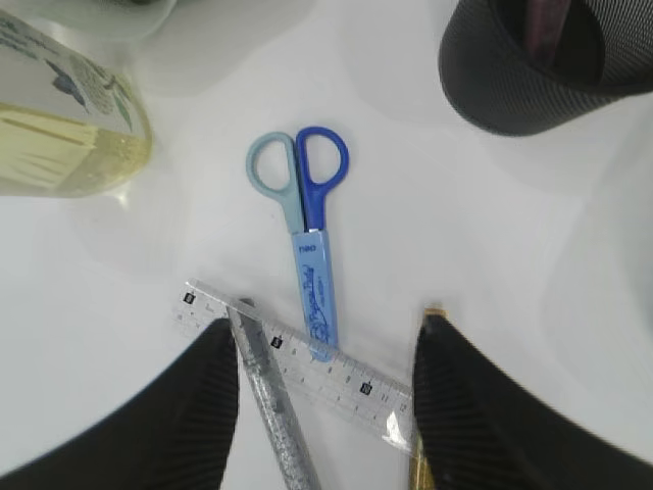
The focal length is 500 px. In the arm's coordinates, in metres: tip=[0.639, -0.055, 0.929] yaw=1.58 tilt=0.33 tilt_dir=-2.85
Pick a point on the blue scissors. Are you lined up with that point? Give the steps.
Blue scissors: pixel (307, 226)
Spot straight below the gripper: (343, 243)
Gap right in the image ≈ -0.019 m
Gap up in the image ≈ 0.009 m
Image right, in the arm's axes = (cos(yaw), sin(yaw)) = (cos(1.58), sin(1.58)) = (-0.009, 1.000)
Image up, in the arm's axes = (-sin(yaw), cos(yaw)) = (-1.000, -0.009)
Move = gap right · image right + gap up · image up = -0.019 · (-0.009, 1.000) + 0.009 · (-1.000, -0.009) = (-0.009, -0.019) m
Goal = tip + move = (0.639, -0.055) + (-0.009, -0.019) = (0.630, -0.074) m
Length of the move = √((-0.009)² + (-0.019)²) = 0.021 m
Lined up (within 0.02 m)? 0.021 ≥ 0.02, so no
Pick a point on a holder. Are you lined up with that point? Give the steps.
Holder: pixel (530, 83)
Spot straight below the gripper: (343, 243)
Gap right in the image ≈ 0.069 m
Gap up in the image ≈ 0.069 m
Image right, in the arm's axes = (cos(yaw), sin(yaw)) = (cos(1.58), sin(1.58)) = (-0.009, 1.000)
Image up, in the arm's axes = (-sin(yaw), cos(yaw)) = (-1.000, -0.009)
Move = gap right · image right + gap up · image up = 0.069 · (-0.009, 1.000) + 0.069 · (-1.000, -0.009) = (-0.070, 0.068) m
Goal = tip + move = (0.639, -0.055) + (-0.070, 0.068) = (0.569, 0.013) m
Length of the move = √((-0.070)² + 0.068²) = 0.098 m
Lined up (within 0.02 m)? 0.098 ≥ 0.02, so no
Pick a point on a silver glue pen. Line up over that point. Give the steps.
Silver glue pen: pixel (271, 408)
Spot straight below the gripper: (343, 243)
Gap right in the image ≈ -0.037 m
Gap up in the image ≈ -0.084 m
Image right, in the arm's axes = (cos(yaw), sin(yaw)) = (cos(1.58), sin(1.58)) = (-0.009, 1.000)
Image up, in the arm's axes = (-sin(yaw), cos(yaw)) = (-1.000, -0.009)
Move = gap right · image right + gap up · image up = -0.037 · (-0.009, 1.000) + (-0.084) · (-1.000, -0.009) = (0.084, -0.036) m
Goal = tip + move = (0.639, -0.055) + (0.084, -0.036) = (0.723, -0.091) m
Length of the move = √(0.084² + (-0.036)²) = 0.091 m
Lined up to begin with (within 0.02 m)? 0.091 ≥ 0.02, so no
